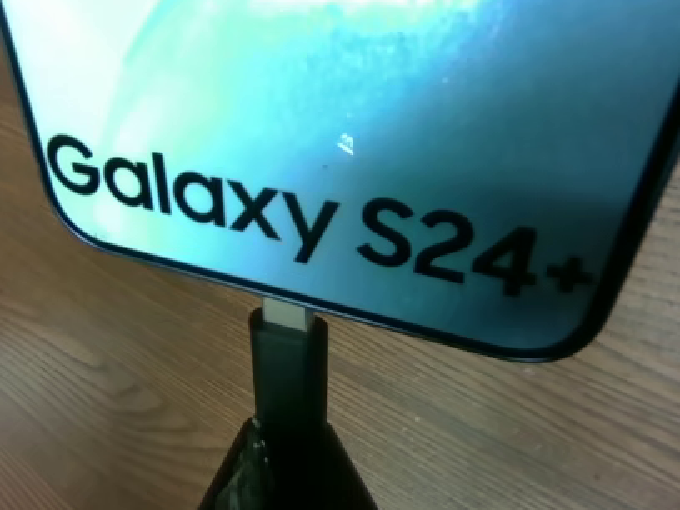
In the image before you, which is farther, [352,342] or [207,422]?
[207,422]

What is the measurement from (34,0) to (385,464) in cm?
30.8

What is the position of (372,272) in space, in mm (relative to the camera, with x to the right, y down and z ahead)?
(4, 2, 63)

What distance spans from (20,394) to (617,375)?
18.13 inches

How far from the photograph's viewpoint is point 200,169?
62 mm

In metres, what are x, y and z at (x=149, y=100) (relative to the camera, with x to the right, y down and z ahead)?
(-0.022, -0.018, 0.060)

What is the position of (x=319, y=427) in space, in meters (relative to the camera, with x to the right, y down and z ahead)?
(-0.003, 0.027, 0.085)

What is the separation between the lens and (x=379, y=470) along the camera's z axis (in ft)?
1.05

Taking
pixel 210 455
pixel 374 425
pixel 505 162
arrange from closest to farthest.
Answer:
1. pixel 505 162
2. pixel 374 425
3. pixel 210 455

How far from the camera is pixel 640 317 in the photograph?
27.4cm

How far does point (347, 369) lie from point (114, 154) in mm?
283

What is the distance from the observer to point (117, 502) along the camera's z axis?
1.315ft

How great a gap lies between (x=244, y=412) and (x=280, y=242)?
0.32 m

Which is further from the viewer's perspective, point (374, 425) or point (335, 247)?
point (374, 425)

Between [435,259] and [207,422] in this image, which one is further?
[207,422]

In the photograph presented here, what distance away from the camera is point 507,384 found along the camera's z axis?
297 mm

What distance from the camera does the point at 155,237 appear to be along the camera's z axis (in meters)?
0.07

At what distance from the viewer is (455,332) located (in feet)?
0.21

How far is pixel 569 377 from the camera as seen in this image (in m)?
0.28

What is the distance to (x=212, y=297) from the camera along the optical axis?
0.38 metres

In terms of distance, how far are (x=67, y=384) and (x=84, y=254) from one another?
0.357ft

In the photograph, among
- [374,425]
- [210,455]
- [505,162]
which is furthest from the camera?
[210,455]

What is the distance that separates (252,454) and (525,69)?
2.33 inches
